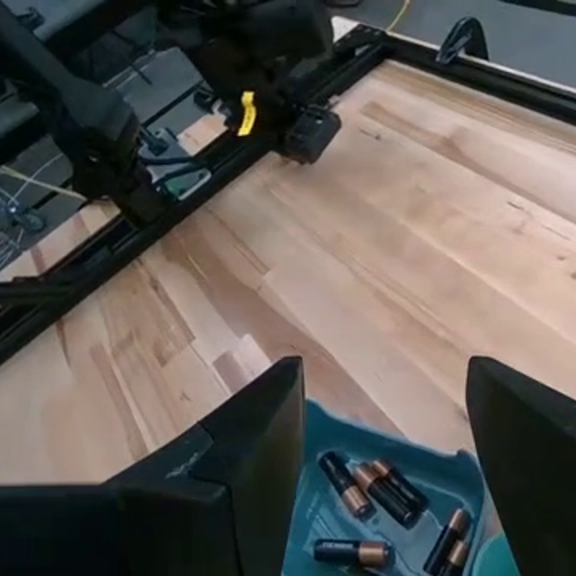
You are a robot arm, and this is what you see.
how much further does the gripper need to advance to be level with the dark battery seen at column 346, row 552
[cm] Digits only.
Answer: 15.6
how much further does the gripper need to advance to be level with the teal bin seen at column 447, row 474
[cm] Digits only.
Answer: 17.8
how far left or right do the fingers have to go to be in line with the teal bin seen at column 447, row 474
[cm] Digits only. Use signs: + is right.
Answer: 5.5
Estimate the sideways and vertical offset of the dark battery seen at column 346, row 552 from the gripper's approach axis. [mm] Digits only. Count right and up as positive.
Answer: (-11, -221)
